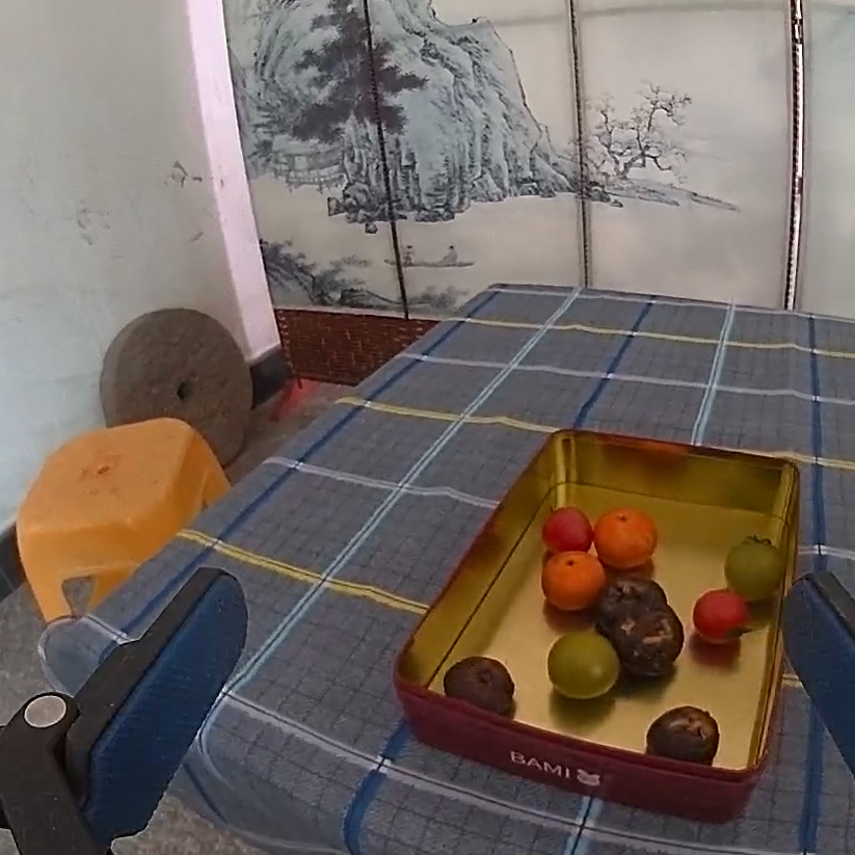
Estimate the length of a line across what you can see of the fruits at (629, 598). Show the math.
Real span ≈ 3.8 cm
Edges: (596, 615), (658, 584)
Span in pixels = √((658 - 596)² + (615 - 584)²) = 69 px
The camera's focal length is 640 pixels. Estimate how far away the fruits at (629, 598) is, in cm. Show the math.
Distance = focal length × real span / span in pixels = 640 × 3.8 / 69 = 35.2 cm
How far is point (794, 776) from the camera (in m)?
0.246
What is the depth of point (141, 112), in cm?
137.0
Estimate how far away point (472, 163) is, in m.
1.386
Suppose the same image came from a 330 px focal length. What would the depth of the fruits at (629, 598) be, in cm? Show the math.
Distance = focal length × real span / span in pixels = 330 × 3.8 / 69 = 18.2 cm
